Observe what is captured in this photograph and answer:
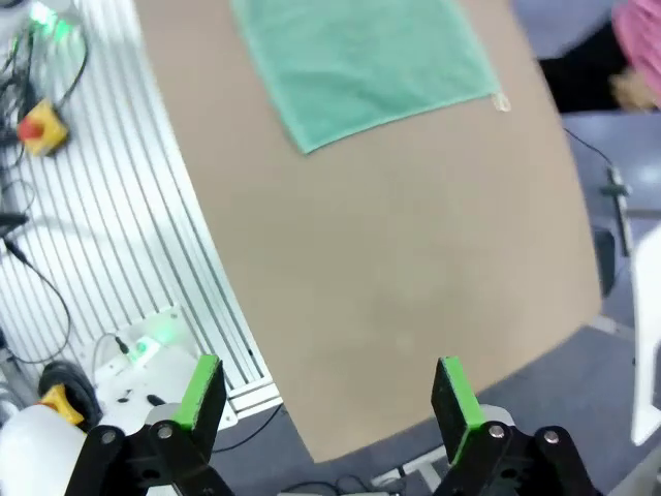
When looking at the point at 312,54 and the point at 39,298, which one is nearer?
the point at 312,54

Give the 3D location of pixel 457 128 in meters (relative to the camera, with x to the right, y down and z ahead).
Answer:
(0.183, -0.187, 0.509)

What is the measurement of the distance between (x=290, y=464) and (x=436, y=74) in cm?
157.1

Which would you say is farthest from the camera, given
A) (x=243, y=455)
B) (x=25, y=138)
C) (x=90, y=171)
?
(x=243, y=455)

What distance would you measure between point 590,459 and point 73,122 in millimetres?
2981

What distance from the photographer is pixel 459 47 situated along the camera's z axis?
0.50m

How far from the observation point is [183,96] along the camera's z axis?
443mm

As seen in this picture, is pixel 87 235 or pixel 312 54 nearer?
pixel 312 54

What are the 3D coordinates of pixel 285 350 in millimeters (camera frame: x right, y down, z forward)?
(-64, 129, 497)

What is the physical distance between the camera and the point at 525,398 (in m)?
1.62

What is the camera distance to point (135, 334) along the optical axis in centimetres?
57.7

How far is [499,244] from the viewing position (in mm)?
536

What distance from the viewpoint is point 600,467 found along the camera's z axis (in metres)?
1.83

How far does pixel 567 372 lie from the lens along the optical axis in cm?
164.9

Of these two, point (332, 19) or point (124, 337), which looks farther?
point (124, 337)

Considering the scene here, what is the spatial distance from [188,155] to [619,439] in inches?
116.52

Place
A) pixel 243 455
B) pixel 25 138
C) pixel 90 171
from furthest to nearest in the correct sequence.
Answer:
pixel 243 455 → pixel 90 171 → pixel 25 138

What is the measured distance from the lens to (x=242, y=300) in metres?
0.48

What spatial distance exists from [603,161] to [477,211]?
1679 millimetres

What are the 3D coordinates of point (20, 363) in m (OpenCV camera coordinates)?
(-0.647, 0.222, 0.555)

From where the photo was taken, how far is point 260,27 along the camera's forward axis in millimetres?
450

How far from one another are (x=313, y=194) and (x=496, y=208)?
0.28 meters

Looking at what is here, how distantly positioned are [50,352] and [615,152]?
2.47 m
